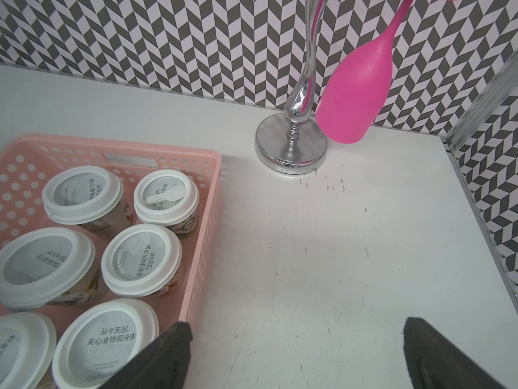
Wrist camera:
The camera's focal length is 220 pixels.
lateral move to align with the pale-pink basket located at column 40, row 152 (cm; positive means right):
-32.7
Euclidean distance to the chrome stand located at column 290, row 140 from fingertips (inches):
14.8
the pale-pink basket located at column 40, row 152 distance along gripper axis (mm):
221
